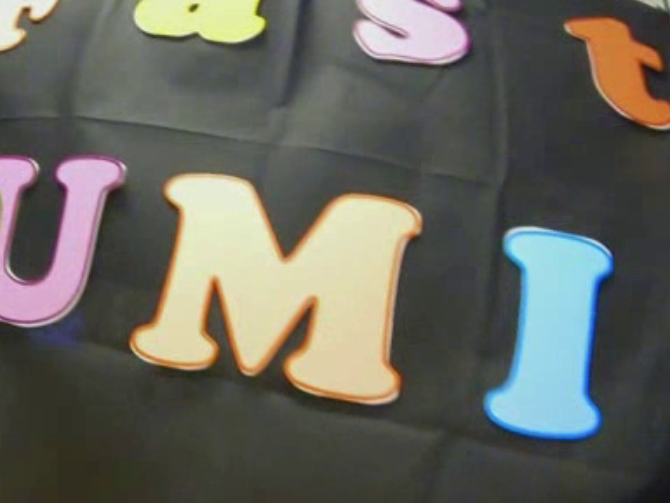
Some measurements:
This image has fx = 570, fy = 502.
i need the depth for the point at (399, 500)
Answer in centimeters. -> About 64.9 centimeters.
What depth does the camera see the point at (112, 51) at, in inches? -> The point at (112, 51) sits about 35.4 inches away.
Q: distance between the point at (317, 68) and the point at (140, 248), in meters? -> Looks like 0.429 meters.
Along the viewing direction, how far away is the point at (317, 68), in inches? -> It's roughly 33.3 inches from the lens.
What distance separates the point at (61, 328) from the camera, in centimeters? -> It's roughly 74.8 centimeters from the lens.
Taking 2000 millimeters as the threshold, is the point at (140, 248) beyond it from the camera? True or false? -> False
